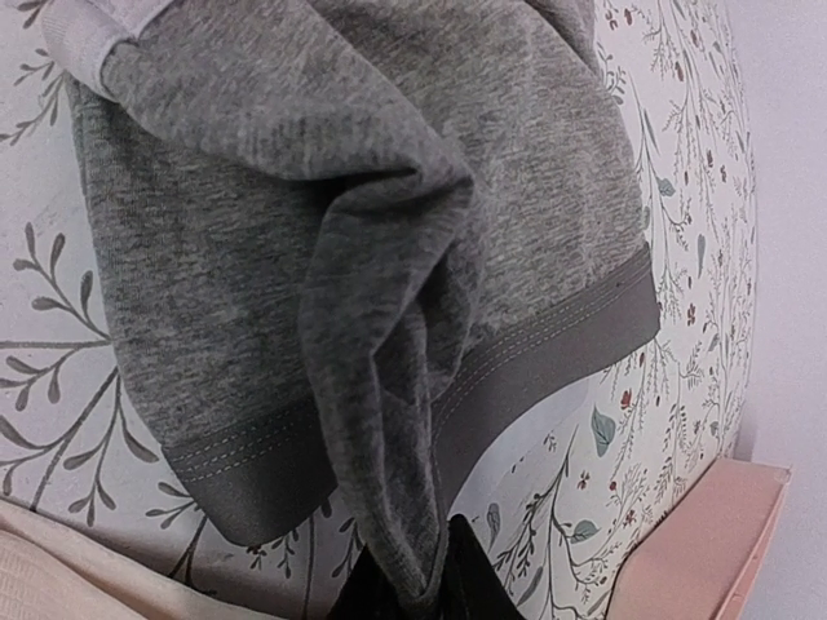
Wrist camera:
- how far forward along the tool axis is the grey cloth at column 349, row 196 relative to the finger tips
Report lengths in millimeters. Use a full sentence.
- Along where the gripper points, the separation between its tips and the grey cloth at column 349, row 196 is 22 mm.
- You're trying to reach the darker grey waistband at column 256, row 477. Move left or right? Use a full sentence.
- For alignment with the darker grey waistband at column 256, row 477, the direction of travel is left.
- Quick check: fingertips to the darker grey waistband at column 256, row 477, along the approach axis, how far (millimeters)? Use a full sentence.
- For the fingertips to be even with the darker grey waistband at column 256, row 477, the arm must advance 6 mm.
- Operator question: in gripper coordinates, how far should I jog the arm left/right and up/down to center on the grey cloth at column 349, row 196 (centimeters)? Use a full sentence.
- Aligning the claw with the grey cloth at column 349, row 196 in the end effector's frame takes 1.4 cm to the left and 7.1 cm up.
